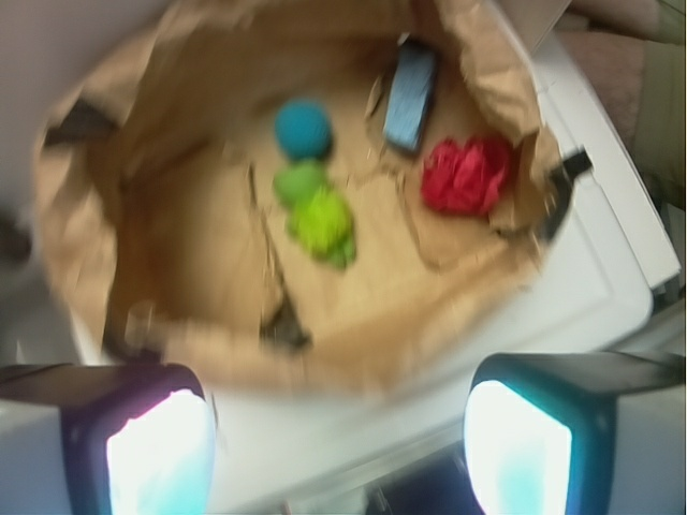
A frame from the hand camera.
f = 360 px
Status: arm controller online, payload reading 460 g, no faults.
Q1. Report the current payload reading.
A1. 460 g

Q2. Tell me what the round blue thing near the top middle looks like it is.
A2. It looks like a blue ball.

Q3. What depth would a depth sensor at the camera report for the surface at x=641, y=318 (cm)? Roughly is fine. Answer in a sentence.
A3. Its depth is about 24 cm.

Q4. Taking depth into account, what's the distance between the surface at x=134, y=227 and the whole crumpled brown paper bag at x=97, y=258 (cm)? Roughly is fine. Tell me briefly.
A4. Somewhere around 11 cm.

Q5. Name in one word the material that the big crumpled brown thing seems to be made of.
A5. Paper

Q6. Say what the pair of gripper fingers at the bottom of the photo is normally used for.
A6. Grasping and holding objects

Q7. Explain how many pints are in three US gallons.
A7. There are 24 US pints in three US gallons.

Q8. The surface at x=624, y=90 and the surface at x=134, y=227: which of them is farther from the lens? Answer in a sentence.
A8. That would be the surface at x=624, y=90.

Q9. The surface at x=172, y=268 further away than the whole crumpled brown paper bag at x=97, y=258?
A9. Yes.

